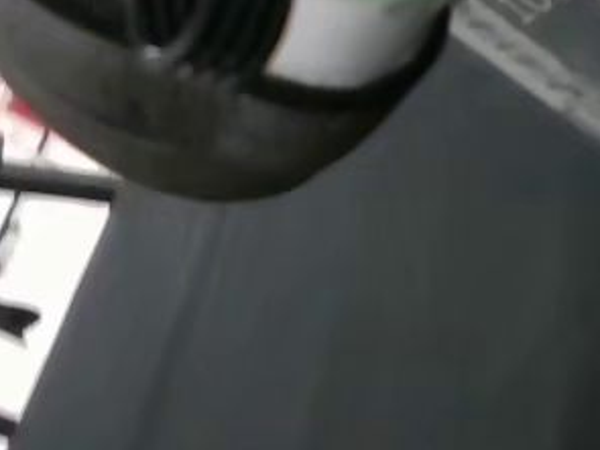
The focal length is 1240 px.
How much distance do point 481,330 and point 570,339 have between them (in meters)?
0.03

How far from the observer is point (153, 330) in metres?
0.41

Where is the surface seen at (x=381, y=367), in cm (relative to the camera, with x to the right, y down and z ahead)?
(1.5, 2.6, 22.5)

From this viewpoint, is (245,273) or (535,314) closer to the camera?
(535,314)

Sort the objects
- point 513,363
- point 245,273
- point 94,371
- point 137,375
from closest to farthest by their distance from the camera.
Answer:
1. point 513,363
2. point 245,273
3. point 137,375
4. point 94,371

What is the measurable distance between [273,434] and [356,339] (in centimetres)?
3.2

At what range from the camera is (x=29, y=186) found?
0.69 m

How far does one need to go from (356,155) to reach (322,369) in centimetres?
7.0

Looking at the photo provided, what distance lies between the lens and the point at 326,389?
0.24 m

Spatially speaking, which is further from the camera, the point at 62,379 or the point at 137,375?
the point at 62,379

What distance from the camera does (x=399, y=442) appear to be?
203mm

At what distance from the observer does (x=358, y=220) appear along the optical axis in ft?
0.91

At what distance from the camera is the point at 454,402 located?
0.19 metres

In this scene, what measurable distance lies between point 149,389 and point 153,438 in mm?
34

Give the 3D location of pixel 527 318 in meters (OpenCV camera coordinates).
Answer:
(0.034, 0.014, 0.184)

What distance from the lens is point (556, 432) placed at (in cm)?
16.2

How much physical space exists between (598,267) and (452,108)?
0.09 m

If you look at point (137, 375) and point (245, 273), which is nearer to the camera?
point (245, 273)

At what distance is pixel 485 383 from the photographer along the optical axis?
0.19 metres

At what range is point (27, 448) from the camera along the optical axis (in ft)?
1.70

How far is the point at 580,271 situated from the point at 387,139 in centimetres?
11.4

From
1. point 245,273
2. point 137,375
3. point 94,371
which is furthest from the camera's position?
point 94,371

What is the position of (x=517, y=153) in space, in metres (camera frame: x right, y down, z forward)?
(0.038, -0.013, 0.216)
